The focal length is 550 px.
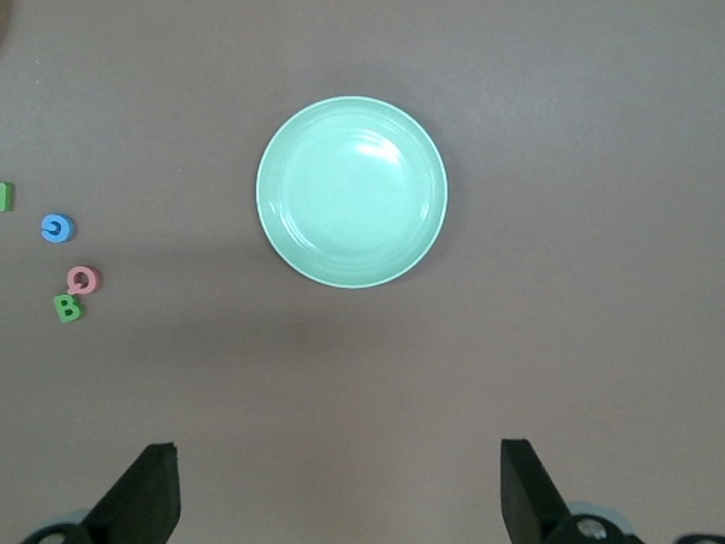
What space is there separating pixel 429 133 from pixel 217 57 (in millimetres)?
237

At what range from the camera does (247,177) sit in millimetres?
591

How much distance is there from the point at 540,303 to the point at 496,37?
0.945ft

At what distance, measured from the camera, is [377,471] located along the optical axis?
65.1 centimetres

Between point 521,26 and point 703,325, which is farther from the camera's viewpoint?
point 703,325

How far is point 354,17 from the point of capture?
1.820 ft

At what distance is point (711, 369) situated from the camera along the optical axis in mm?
609

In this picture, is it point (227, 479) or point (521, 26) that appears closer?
point (521, 26)

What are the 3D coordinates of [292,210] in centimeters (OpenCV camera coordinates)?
(-7.5, -6.7, 59.0)

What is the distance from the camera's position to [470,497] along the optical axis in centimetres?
65.3

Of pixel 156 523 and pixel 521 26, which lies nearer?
pixel 156 523

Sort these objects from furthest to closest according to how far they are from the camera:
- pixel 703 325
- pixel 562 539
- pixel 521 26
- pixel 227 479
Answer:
pixel 227 479 → pixel 703 325 → pixel 521 26 → pixel 562 539

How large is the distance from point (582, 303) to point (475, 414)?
17.4cm

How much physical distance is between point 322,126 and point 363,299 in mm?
192

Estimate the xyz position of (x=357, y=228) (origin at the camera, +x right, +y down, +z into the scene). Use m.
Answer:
(-0.005, -0.047, 0.593)

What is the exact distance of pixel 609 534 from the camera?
102mm

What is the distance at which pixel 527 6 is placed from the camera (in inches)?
21.45

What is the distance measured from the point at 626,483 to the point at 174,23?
2.366 feet

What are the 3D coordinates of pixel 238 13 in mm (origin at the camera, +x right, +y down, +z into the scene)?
(-128, -268, 559)

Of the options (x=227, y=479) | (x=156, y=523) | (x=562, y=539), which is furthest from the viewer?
(x=227, y=479)

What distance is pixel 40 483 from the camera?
2.209ft

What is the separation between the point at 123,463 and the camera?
66.3 centimetres

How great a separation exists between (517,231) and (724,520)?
1.413ft
